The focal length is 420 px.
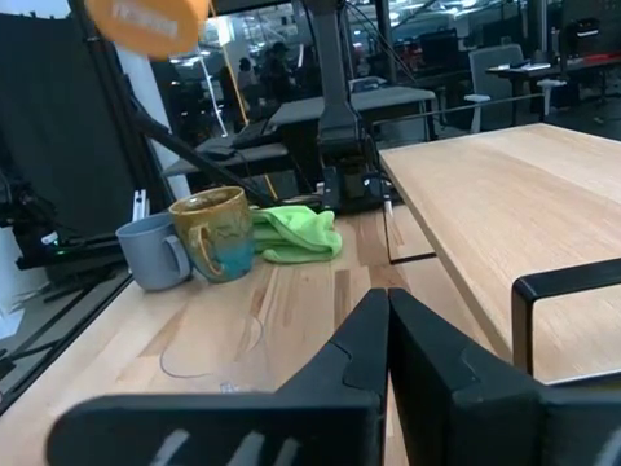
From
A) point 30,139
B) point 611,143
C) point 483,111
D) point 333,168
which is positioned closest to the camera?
point 611,143

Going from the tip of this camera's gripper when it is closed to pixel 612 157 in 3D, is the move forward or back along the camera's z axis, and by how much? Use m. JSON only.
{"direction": "forward", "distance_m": 0.210}

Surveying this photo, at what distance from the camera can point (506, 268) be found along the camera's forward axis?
0.191 m

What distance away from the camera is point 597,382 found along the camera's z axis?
4.76 inches

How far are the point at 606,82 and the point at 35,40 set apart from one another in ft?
15.300

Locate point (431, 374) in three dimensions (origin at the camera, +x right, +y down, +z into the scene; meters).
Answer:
(0.019, 0.023, 0.066)

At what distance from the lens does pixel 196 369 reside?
43.3 cm

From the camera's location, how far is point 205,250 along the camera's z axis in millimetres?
566

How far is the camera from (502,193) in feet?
0.940

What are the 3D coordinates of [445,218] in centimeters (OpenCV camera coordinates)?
(8.8, -1.0, 26.6)

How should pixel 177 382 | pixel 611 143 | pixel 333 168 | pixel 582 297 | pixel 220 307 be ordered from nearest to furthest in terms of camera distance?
pixel 582 297
pixel 611 143
pixel 177 382
pixel 220 307
pixel 333 168

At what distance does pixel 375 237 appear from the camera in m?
0.659

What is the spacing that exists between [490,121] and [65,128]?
10.383 ft

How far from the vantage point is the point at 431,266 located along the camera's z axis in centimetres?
53.3

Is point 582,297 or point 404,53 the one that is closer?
point 582,297

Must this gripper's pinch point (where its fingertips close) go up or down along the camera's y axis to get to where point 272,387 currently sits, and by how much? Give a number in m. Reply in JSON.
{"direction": "down", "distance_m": 0.120}

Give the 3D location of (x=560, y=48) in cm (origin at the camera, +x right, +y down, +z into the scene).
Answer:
(139.5, -103.1, 221.0)

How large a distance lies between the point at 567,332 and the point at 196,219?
1.554 feet

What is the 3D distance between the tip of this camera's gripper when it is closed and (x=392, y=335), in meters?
0.023

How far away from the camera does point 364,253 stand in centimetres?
61.0

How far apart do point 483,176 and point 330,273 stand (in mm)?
286

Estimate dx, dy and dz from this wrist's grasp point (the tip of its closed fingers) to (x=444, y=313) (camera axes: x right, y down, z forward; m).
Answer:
(0.119, 0.066, 0.321)

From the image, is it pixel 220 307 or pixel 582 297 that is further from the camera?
pixel 220 307

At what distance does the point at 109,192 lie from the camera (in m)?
3.197

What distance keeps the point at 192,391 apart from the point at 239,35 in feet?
12.257

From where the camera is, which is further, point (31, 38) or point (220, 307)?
point (31, 38)

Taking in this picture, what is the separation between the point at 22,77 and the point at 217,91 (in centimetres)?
153.3
